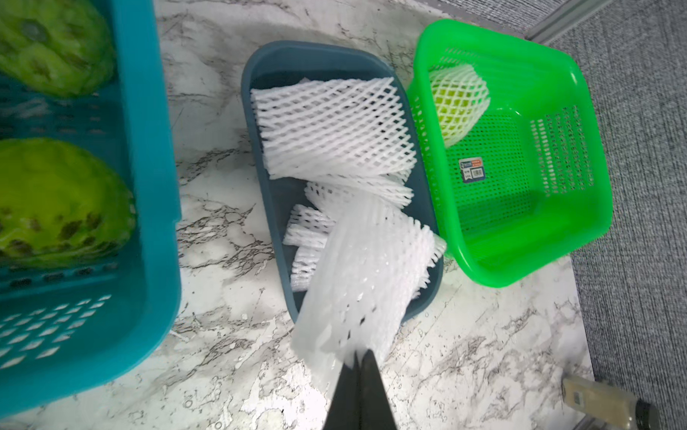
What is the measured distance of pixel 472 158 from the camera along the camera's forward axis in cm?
38.6

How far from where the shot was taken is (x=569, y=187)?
1.365 ft

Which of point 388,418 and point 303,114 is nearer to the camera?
point 388,418

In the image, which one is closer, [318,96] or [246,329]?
[318,96]

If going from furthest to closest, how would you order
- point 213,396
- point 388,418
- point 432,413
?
point 432,413 → point 213,396 → point 388,418

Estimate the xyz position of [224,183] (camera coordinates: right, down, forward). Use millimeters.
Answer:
(-108, -26, 237)

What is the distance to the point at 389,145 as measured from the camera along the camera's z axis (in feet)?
0.722

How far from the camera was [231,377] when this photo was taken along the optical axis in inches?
8.63

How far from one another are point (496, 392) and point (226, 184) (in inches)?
17.43

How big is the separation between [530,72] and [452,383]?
16.84 inches

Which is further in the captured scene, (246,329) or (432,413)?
(432,413)

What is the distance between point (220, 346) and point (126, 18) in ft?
0.703

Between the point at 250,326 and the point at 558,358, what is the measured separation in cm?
53.7

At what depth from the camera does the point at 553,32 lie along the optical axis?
0.520 meters

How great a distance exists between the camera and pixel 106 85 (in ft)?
0.672

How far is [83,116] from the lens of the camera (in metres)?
0.199

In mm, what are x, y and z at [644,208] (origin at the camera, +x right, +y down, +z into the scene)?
(558, -11, 440)

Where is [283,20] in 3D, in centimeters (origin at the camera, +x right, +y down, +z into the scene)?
(-6.5, -20.2, 28.6)

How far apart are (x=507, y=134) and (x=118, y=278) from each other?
21.61 inches

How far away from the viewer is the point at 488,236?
371mm

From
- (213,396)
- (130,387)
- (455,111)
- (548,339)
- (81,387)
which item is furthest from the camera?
(548,339)

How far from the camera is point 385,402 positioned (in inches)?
2.66

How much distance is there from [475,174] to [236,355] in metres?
0.380
